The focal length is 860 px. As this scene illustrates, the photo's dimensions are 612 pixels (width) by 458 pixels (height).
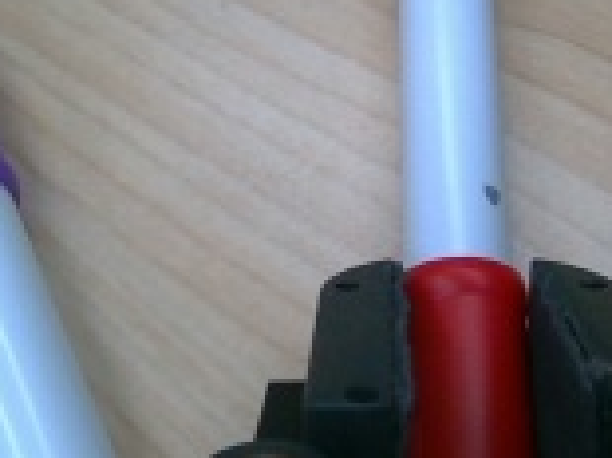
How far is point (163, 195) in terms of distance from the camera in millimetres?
133

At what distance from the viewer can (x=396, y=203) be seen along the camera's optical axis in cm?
12.8

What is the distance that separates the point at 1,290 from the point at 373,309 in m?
0.05

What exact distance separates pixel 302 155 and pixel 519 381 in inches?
2.31

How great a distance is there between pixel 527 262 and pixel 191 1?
0.07m

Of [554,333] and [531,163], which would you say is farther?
[531,163]

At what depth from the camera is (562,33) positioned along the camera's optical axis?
14.2cm

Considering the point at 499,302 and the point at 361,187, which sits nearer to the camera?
the point at 499,302

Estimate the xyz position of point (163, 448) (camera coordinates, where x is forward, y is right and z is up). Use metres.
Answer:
(0.113, -0.018, -0.029)

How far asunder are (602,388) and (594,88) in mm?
80

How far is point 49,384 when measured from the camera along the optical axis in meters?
0.11

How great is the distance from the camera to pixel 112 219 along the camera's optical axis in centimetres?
13.1

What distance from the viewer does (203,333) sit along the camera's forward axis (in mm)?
120

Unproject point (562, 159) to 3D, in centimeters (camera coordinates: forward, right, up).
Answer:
(12.9, 4.0, 1.1)

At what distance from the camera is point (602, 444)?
6.7 centimetres

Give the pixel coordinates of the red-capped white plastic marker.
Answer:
[452, 96]

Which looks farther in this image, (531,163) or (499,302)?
(531,163)

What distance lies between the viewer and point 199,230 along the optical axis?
129 millimetres
